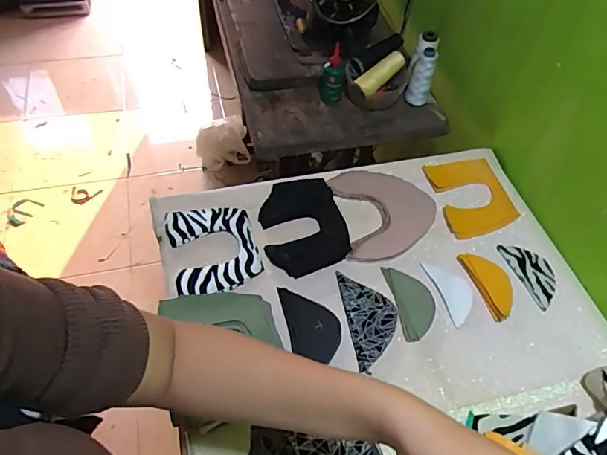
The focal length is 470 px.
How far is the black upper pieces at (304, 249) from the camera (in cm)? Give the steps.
Edge pixels: (280, 182), (314, 272)
True span ≈ 15.1 cm
Span in the image = √((314 - 280)² + (272 - 182)²) = 96 px
Distance from the camera = focal length × true span / span in the image = 470 × 15.1 / 96 = 73.9 cm
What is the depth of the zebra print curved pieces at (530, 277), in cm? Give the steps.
Edge pixels: (498, 244), (547, 310)
True span ≈ 12.5 cm
Span in the image = √((547 - 498)² + (310 - 244)²) = 82 px
Distance from the camera = focal length × true span / span in the image = 470 × 12.5 / 82 = 71.6 cm
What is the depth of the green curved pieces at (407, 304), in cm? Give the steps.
Edge pixels: (390, 267), (416, 341)
True span ≈ 11.3 cm
Span in the image = √((416 - 390)² + (341 - 267)²) = 78 px
Distance from the camera = focal length × true span / span in the image = 470 × 11.3 / 78 = 68.1 cm
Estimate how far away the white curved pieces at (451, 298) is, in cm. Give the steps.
Edge pixels: (422, 263), (458, 328)
True span ≈ 10.9 cm
Span in the image = √((458 - 422)² + (328 - 263)²) = 74 px
Distance from the camera = focal length × true span / span in the image = 470 × 10.9 / 74 = 69.2 cm
